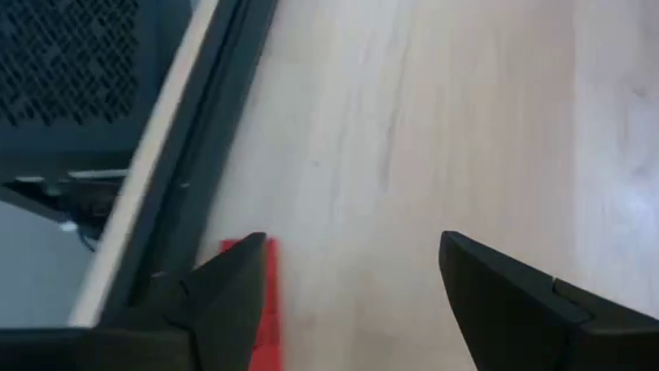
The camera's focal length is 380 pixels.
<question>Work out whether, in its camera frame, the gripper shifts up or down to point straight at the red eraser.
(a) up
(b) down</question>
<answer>(b) down</answer>
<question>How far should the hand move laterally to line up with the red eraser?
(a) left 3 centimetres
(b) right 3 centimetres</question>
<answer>(a) left 3 centimetres</answer>
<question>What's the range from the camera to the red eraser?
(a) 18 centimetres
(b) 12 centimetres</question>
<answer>(b) 12 centimetres</answer>
